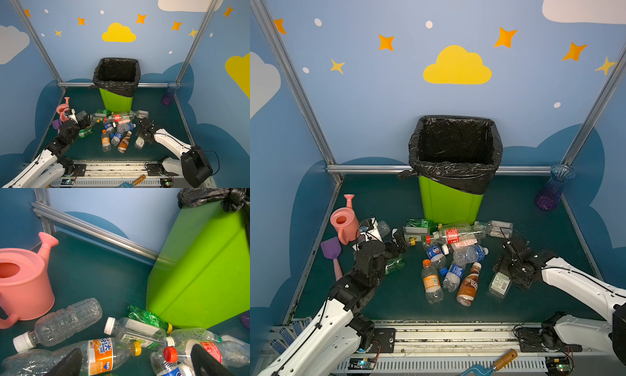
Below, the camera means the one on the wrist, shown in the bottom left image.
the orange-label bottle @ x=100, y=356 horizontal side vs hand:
left
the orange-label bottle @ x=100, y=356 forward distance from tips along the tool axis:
6.9 cm
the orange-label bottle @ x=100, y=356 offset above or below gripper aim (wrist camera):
down by 11.4 cm
